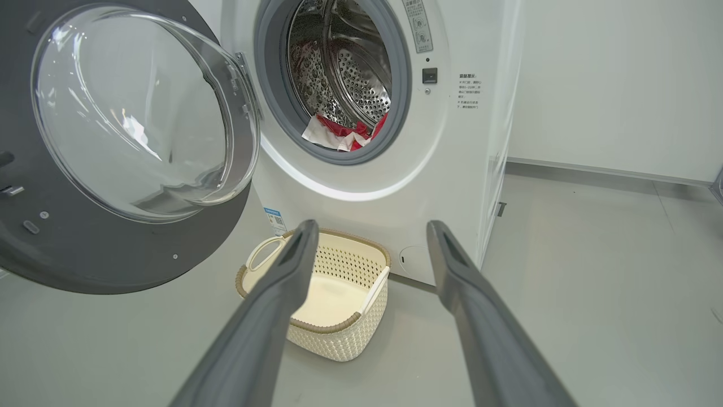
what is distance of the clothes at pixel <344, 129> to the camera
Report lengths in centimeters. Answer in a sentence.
Looking through the camera, the clothes at pixel <344, 129> is about 64.4 cm away.
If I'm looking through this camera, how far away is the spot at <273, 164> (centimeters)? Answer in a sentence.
From the lens, the spot at <273, 164> is about 66.0 cm away.
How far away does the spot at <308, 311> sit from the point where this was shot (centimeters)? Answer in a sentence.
The spot at <308, 311> sits 64.8 cm from the camera.
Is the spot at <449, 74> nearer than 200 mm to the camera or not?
no
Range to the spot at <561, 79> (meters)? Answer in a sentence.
The camera sees the spot at <561, 79> at a depth of 0.790 m.
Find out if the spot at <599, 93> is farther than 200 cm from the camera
no
